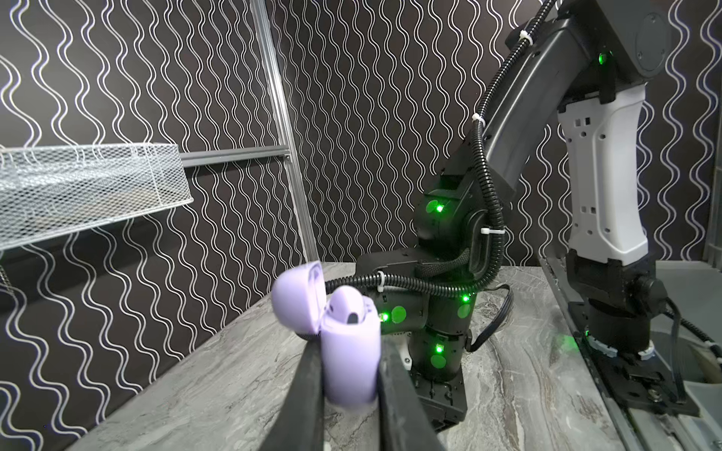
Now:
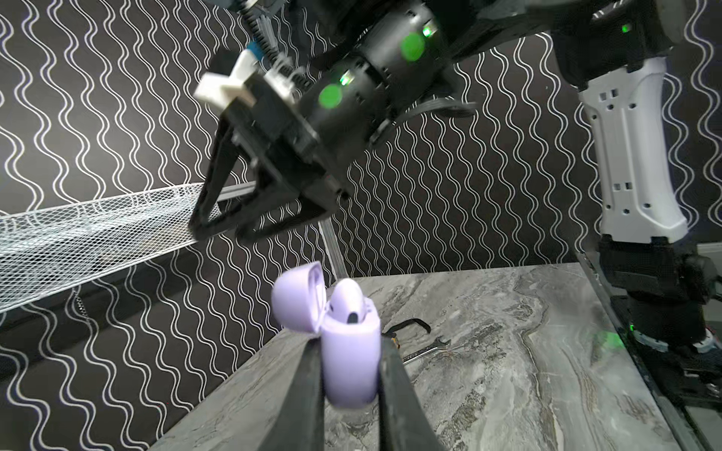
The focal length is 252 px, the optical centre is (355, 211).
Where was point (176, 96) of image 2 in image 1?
[140, 37]
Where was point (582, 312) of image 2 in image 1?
[542, 314]
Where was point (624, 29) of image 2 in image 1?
moved
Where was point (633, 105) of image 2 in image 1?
moved
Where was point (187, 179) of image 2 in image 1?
[148, 138]
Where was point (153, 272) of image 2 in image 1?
[100, 239]
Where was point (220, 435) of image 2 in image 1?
[173, 422]
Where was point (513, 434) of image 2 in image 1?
[478, 429]
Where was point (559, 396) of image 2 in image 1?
[521, 394]
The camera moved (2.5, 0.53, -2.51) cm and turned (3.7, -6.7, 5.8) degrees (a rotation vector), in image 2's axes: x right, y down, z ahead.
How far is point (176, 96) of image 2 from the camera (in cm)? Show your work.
Match in image 1: (140, 37)
Lens distortion: small, but non-square pixels can throw off triangulation
Depth by eye ≈ 65.8 cm
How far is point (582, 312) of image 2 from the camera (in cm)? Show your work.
Match in image 1: (542, 314)
Lens distortion: small
Corrected for the turn = (542, 314) rotated by (-3.7, 6.7, -5.8) degrees = (611, 322)
Parallax in x = 611 - 582 = 29 px
Pixels from centre = 611 - 355 = 256 px
Depth = (focal length · move right - pixels from centre · move ahead) / parallax = (252 · 2.5 - 256 · (-2.51)) / 29 = (630 - (-642.56)) / 29 = 1272.56 / 29 = 43.9 cm
